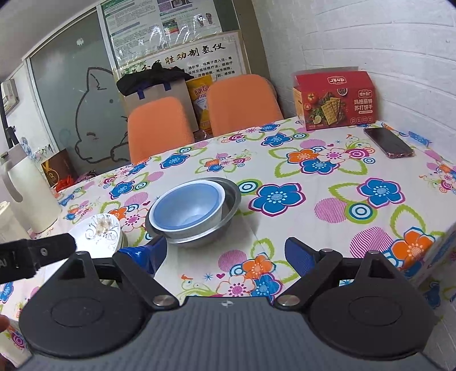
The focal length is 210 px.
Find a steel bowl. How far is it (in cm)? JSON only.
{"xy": [231, 202], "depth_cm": 28.9}
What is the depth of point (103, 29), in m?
1.039
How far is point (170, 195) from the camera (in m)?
0.338
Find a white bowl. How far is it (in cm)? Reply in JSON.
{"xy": [187, 215], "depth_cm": 34.3}
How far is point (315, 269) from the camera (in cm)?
7.5
